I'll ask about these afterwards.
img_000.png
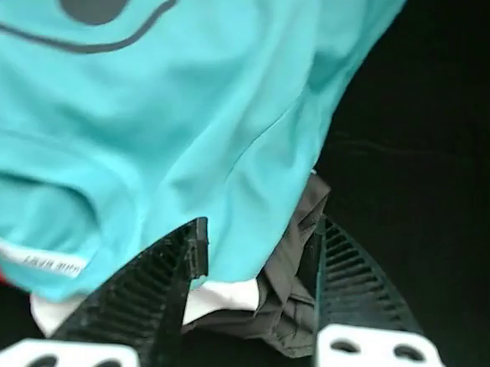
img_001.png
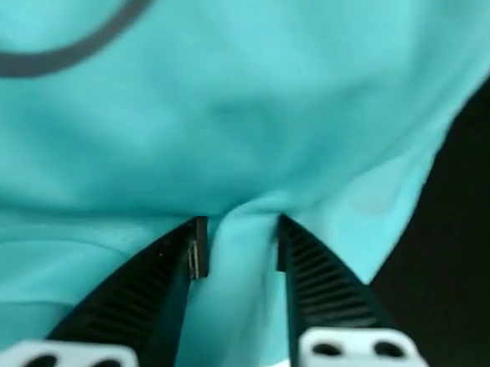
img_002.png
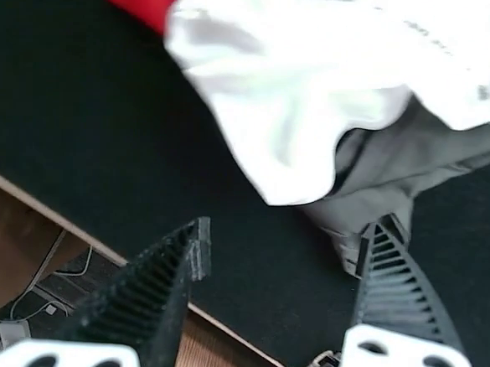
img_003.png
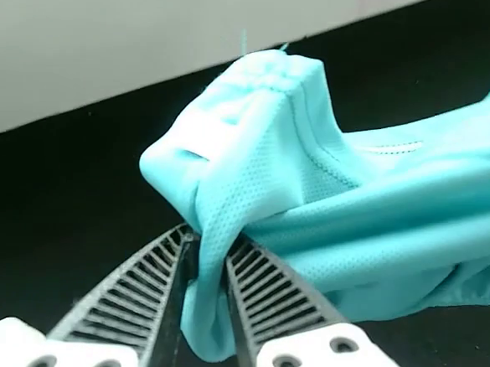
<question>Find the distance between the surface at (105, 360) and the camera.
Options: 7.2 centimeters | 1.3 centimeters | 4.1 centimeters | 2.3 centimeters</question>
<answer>7.2 centimeters</answer>
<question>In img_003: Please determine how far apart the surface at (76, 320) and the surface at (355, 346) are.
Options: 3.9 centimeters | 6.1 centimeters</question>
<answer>6.1 centimeters</answer>
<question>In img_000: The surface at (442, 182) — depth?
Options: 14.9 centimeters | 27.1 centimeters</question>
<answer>27.1 centimeters</answer>
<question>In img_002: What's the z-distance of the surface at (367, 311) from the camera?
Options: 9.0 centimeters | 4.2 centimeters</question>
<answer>9.0 centimeters</answer>
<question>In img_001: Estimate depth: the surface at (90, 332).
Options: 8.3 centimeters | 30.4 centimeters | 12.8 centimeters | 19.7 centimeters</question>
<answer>8.3 centimeters</answer>
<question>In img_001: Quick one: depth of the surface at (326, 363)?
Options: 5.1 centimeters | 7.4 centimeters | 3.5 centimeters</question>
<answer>7.4 centimeters</answer>
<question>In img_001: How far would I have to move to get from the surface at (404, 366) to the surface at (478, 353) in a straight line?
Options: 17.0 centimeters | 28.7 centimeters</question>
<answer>17.0 centimeters</answer>
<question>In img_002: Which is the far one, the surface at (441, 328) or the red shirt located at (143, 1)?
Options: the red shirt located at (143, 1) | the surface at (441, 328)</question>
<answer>the red shirt located at (143, 1)</answer>
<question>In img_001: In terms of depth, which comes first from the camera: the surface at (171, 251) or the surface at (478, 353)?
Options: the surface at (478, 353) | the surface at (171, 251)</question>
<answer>the surface at (171, 251)</answer>
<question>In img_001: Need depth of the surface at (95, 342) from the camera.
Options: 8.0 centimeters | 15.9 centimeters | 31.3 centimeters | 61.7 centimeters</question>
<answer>8.0 centimeters</answer>
